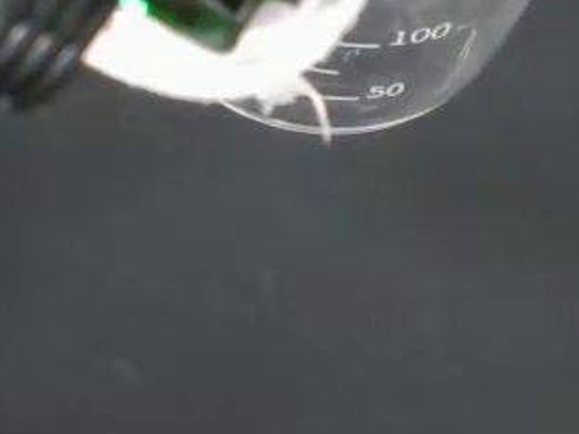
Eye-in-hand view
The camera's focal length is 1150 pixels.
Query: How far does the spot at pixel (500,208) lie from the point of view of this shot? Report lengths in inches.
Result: 11.6 in
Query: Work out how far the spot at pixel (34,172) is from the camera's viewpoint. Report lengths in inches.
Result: 10.9 in
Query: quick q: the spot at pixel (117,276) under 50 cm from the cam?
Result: Yes
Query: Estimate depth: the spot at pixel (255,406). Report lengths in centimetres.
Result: 25.5 cm
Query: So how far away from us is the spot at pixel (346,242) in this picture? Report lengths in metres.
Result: 0.281 m
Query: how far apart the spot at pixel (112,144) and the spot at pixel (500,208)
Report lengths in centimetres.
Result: 10.0 cm
